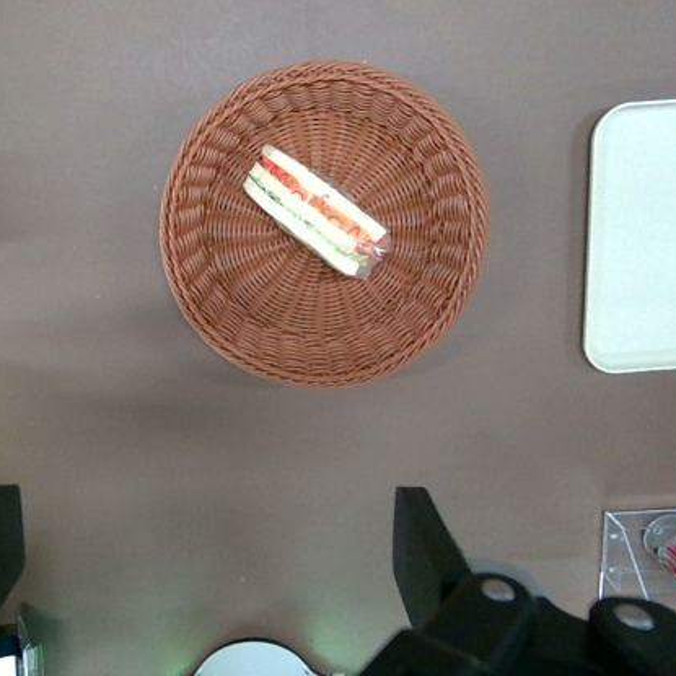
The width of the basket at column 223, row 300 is 11.5 inches.
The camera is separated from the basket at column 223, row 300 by 24.1 inches.
